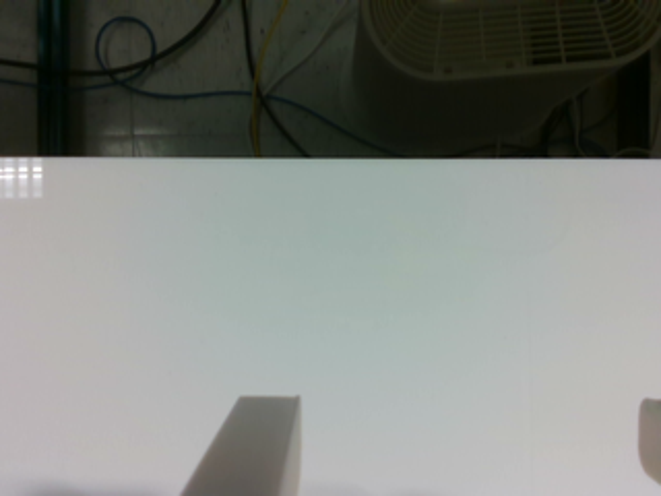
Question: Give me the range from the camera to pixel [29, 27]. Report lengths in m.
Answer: From where the picture was taken, pixel [29, 27] is about 1.269m away.

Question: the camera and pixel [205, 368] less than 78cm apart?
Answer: Yes

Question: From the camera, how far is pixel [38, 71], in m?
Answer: Relative to the camera, pixel [38, 71] sits at a depth of 1.270m.

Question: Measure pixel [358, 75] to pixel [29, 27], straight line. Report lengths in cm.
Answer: The vector from pixel [358, 75] to pixel [29, 27] has a length of 71.2cm.

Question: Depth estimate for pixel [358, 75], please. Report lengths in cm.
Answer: Measured from the camera, pixel [358, 75] is 100.6cm away.

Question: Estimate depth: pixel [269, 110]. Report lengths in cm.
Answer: Pixel [269, 110] sits 128.1cm from the camera.

